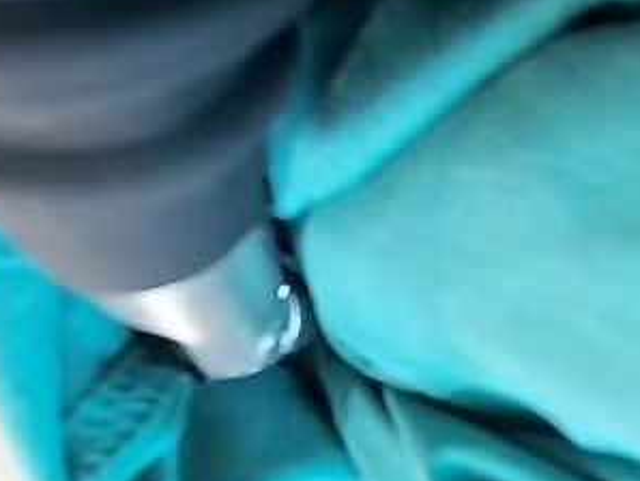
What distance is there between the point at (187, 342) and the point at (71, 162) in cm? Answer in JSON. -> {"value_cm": 3.2}
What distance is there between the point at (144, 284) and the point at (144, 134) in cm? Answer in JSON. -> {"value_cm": 2.1}
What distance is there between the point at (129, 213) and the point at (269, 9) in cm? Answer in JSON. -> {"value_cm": 2.7}
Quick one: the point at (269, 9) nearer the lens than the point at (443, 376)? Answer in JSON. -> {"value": true}
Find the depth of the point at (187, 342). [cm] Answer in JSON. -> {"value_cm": 9.6}
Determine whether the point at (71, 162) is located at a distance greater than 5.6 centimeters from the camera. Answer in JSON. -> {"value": true}
